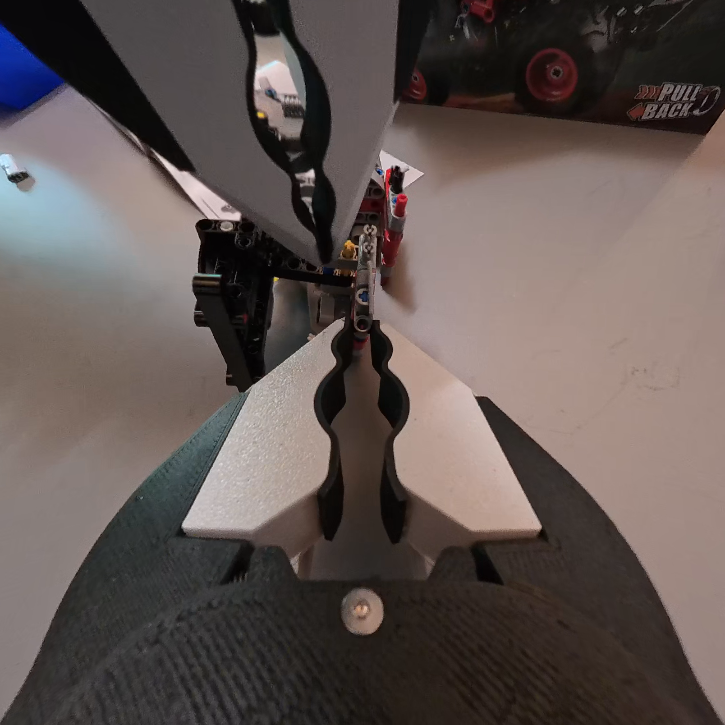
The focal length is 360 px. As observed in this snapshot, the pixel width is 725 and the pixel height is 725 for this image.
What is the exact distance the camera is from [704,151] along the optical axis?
8.74 inches

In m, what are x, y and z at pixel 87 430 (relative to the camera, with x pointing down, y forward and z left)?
(0.035, 0.188, 0.142)

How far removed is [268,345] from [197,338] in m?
0.044

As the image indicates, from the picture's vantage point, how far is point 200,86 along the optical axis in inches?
3.07

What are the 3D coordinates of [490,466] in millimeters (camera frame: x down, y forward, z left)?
(22, 76, -26)

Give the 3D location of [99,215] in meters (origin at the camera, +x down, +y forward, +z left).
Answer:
(-0.110, 0.270, 0.197)

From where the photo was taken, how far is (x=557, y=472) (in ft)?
0.246

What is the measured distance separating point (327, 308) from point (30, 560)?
0.566ft

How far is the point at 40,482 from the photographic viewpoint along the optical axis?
0.177 m

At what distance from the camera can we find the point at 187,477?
0.072 meters

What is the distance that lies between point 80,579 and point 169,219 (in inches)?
10.20

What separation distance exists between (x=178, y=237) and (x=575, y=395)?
25.8 centimetres

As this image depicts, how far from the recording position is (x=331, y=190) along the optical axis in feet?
0.373

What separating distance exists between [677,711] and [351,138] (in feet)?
0.412

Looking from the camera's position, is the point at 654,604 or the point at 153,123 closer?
the point at 654,604

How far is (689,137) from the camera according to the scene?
0.228 m

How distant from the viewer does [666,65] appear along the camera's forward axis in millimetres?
207

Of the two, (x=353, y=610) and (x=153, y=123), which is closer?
(x=353, y=610)

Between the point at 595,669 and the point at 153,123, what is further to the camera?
the point at 153,123

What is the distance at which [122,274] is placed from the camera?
0.238 metres
